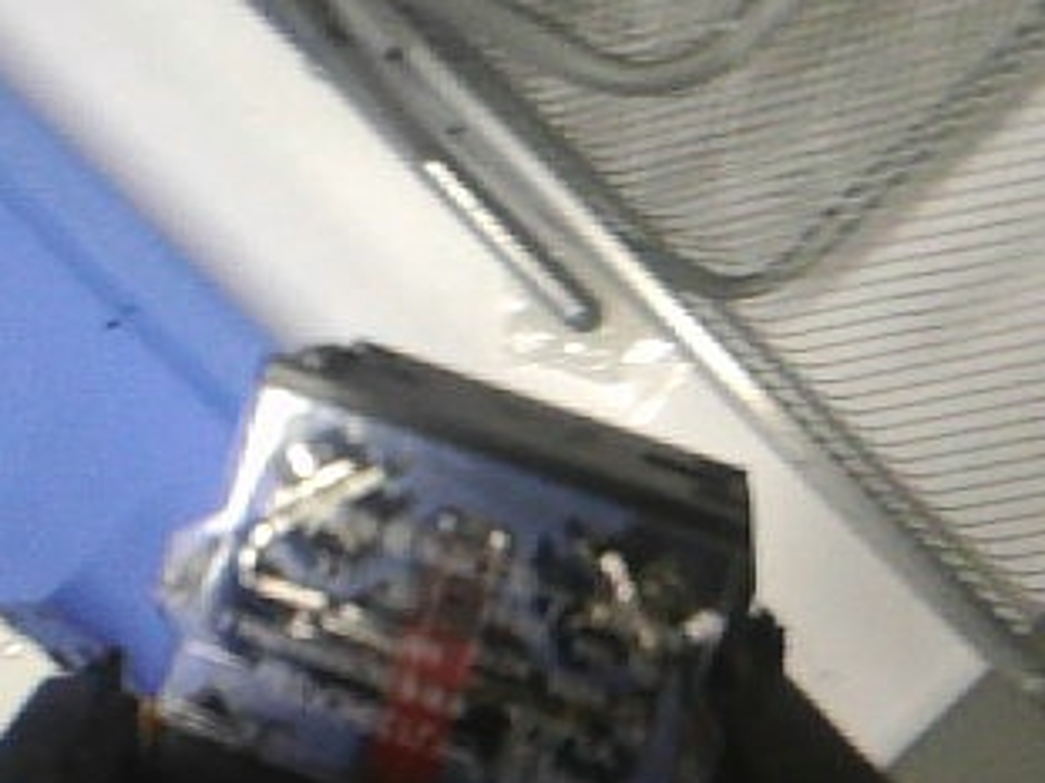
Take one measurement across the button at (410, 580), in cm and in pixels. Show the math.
Actual span ~ 3.3 cm
Edges: (223, 505), (694, 694)
Span in pixels = sqrt((694 - 223)**2 + (694 - 505)**2) = 508 px
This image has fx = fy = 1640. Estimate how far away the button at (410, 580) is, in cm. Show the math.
Depth = focal length * actual span / span in pixels = 1640 * 3.3 / 508 = 10.7 cm
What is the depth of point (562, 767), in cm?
10.3
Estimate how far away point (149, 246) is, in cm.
39.3
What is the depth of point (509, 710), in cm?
10.4
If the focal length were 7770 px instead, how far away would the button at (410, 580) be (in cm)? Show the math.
Depth = focal length * actual span / span in pixels = 7770 * 3.3 / 508 = 50.5 cm
